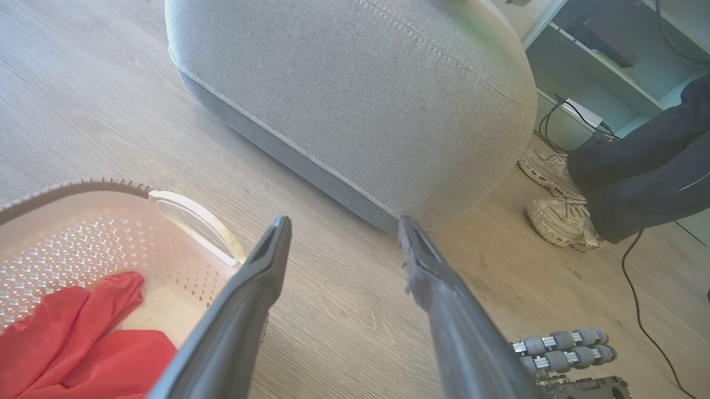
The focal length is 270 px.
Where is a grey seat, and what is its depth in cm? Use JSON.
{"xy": [375, 90], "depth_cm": 33.8}
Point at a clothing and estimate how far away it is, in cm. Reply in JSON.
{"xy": [634, 190], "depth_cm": 69.2}
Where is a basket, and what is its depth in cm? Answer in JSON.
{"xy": [95, 229], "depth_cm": 26.5}
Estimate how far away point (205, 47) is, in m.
0.397
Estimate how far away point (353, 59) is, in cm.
33.0
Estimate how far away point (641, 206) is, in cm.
68.5
